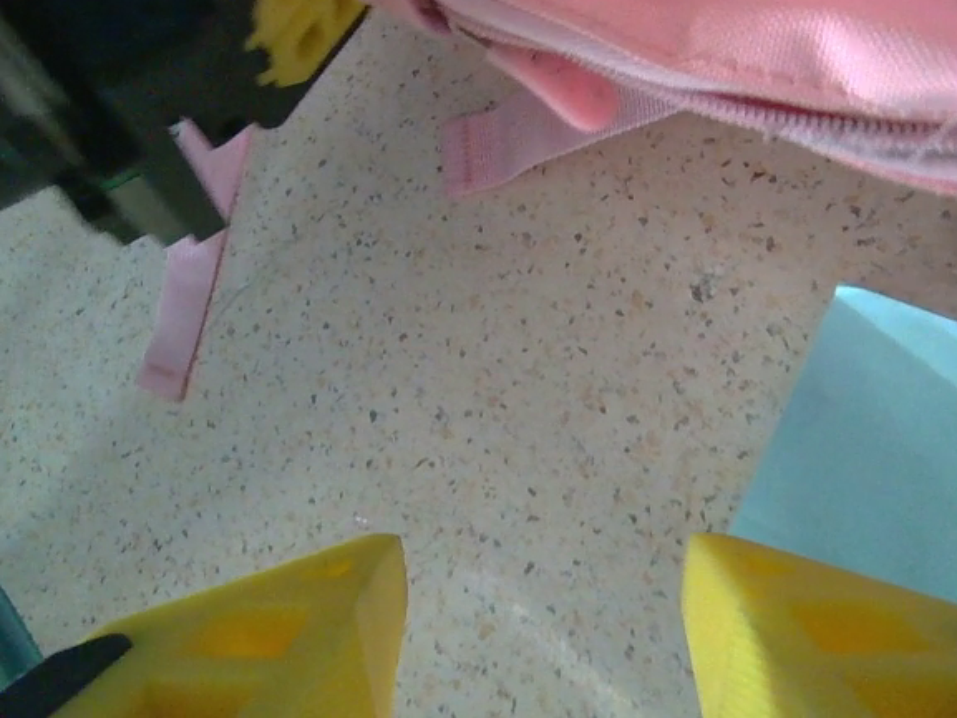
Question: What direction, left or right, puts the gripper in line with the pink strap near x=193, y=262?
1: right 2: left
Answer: 2

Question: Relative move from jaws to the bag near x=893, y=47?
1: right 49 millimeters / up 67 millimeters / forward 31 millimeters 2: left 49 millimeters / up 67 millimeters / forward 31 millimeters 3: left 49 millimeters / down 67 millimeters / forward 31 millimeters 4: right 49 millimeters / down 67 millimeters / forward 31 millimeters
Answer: 1

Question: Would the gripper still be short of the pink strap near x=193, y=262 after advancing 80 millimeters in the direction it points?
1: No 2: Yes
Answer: 2

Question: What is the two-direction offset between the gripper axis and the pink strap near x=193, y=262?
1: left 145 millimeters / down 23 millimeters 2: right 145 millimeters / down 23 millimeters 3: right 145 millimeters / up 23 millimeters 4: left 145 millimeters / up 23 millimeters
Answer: 1

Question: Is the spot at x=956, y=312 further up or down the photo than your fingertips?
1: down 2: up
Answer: 2

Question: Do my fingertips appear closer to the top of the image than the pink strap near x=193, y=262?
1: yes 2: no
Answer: 2

